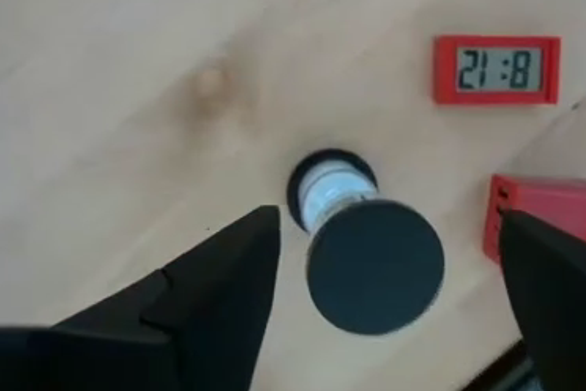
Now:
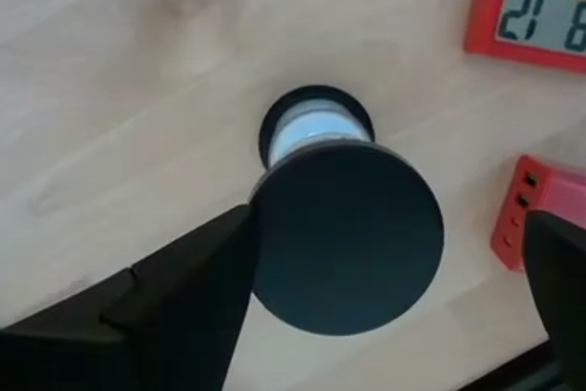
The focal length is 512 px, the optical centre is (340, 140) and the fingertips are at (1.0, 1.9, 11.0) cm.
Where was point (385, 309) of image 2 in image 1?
[406, 312]
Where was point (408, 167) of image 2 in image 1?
[412, 211]
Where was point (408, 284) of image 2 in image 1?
[421, 296]
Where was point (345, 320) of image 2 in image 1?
[378, 320]
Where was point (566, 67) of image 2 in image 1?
[514, 101]
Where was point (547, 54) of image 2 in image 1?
[498, 95]
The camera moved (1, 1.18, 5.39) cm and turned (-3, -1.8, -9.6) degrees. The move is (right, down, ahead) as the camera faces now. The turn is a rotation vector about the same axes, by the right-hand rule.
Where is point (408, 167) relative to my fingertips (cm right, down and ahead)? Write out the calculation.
In image 1: (412, 211)
Lens distortion: small
With the camera's turn undone = (412, 211) rotated by (3, 1.8, 9.6) degrees = (417, 197)
Shift in y = 197 - 167 = 30 px
Pixels from centre = 197 - 140 = 57 px
Depth = (focal length × move down - pixels from centre × move ahead) / shift = (512 × 1.18 - 57 × 5.39) / 30 = (604.16 - 307.23) / 30 = 296.93 / 30 = 9.9 cm
Right of the camera = (x - centre x) × depth / focal length = (408 - 340) × 9.9 / 512 = 1.3 cm
Down from the camera = (y - centre y) × depth / focal length = (167 - 140) × 9.9 / 512 = 0.5 cm
From the fingertips = (right, down, depth) - fingertips = (1.3, 0.5, 9.9) - (1.0, 1.9, 11.0) = (0.3, -1.4, -1.1) cm
Between the fingers? maybe
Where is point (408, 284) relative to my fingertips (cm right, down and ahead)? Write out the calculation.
In image 1: (421, 296)
Lens distortion: small, but the point shifts too little to triangulate reliably
Depth by eye ≈ 11.5 cm
Right of the camera = (x - centre x) × depth / focal length = (408 - 340) × 11.5 / 512 = 1.5 cm
Down from the camera = (y - centre y) × depth / focal length = (284 - 140) × 11.5 / 512 = 3.2 cm
From the fingertips = (right, down, depth) - fingertips = (1.5, 3.2, 11.5) - (1.0, 1.9, 11.0) = (0.5, 1.3, 0.5) cm
Between the fingers? maybe
